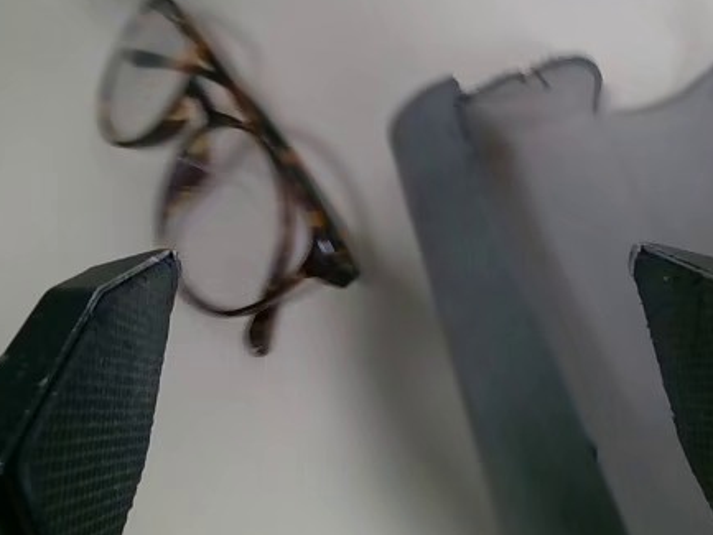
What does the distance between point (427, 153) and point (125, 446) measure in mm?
110

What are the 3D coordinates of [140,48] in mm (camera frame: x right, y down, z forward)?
(-78, -79, 228)

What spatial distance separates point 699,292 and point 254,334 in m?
0.110

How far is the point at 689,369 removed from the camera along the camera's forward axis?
0.289 ft

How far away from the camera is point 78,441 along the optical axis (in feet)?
0.217

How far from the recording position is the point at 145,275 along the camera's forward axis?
0.086 metres

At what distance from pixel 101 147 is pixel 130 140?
0.010 meters

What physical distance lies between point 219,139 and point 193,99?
0.83 inches

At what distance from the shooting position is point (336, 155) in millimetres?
193

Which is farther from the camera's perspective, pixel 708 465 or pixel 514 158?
pixel 514 158

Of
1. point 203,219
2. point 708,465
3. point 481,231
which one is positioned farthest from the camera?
point 203,219

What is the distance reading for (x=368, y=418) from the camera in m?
0.152

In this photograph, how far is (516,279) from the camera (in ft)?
0.443

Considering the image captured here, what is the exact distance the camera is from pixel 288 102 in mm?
206

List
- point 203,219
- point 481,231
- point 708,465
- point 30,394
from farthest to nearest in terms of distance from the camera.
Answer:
point 203,219 > point 481,231 > point 708,465 > point 30,394

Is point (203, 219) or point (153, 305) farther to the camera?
point (203, 219)

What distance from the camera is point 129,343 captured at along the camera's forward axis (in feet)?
0.262

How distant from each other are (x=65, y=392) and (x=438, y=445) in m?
0.098

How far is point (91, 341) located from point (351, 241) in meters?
0.112

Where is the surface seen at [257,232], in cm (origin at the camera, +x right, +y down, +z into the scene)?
(-2.8, -1.0, 18.4)

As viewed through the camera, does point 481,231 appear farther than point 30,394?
Yes

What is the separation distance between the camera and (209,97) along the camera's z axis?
212 millimetres

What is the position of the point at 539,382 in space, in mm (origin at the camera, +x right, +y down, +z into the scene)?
(34, 21, 124)
